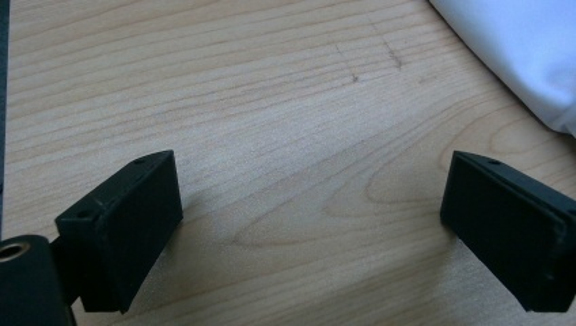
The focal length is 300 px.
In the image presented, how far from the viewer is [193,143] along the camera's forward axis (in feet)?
0.353

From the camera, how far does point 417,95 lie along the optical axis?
117 mm

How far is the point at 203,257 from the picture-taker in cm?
9.1

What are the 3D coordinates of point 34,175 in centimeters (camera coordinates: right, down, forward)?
(-8.8, 0.5, 10.2)

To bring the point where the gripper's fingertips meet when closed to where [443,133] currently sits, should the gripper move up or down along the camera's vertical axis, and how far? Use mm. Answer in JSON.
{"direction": "up", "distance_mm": 17}

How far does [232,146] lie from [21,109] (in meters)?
0.085

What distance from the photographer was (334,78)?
12.1cm

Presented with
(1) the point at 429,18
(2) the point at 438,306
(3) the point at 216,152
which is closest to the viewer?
(2) the point at 438,306

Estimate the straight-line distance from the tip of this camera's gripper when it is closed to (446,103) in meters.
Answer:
0.060

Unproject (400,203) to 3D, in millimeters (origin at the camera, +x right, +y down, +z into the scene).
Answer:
(38, 14, 99)

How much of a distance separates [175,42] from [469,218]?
0.421ft

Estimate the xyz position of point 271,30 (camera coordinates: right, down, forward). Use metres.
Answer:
(-0.007, -0.059, 0.132)

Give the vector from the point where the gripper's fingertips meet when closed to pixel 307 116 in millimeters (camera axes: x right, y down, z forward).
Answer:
(-3, -24, 0)

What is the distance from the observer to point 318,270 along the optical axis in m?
0.090

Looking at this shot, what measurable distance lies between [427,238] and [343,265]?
2.9cm

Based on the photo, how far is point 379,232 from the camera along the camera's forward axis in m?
0.094

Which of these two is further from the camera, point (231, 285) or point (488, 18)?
point (488, 18)

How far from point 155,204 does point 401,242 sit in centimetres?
7.4

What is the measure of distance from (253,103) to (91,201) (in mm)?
68

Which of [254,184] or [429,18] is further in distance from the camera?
[429,18]

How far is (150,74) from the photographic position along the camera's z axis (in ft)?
0.397

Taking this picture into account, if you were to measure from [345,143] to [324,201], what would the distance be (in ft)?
0.079

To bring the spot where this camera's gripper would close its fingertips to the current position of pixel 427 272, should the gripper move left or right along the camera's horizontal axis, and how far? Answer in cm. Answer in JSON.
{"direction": "right", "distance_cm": 3.2}

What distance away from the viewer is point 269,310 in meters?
0.085

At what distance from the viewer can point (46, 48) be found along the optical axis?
127 millimetres

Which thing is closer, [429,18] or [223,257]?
[223,257]

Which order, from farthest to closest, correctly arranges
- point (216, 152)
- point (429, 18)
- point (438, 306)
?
point (429, 18) > point (216, 152) > point (438, 306)
